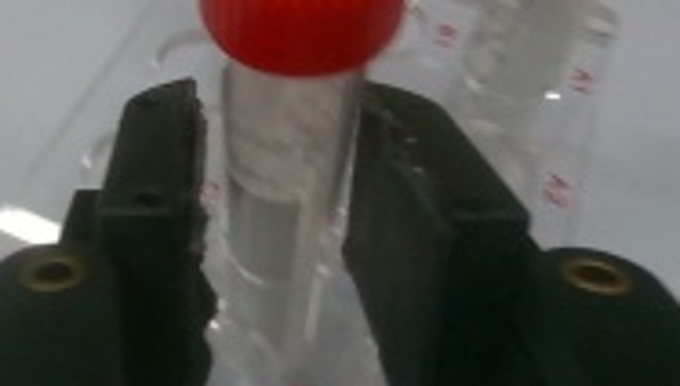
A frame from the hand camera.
Euclidean point (x=565, y=293)–point (x=510, y=245) (millimeters): 6
point (x=34, y=329) z-depth (millimeters): 62
camera range to point (x=565, y=293) (millimeters): 74
more distant of point (x=158, y=322) / point (x=321, y=227): point (x=321, y=227)
point (x=525, y=60) vs point (x=510, y=245) farther: point (x=525, y=60)
distance from camera to point (x=103, y=325) (millimeters): 63
point-to-point distance point (x=158, y=322)–point (x=321, y=227) (millimeters): 27
Euclidean distance point (x=525, y=60) to point (x=34, y=329) (millimeters): 97
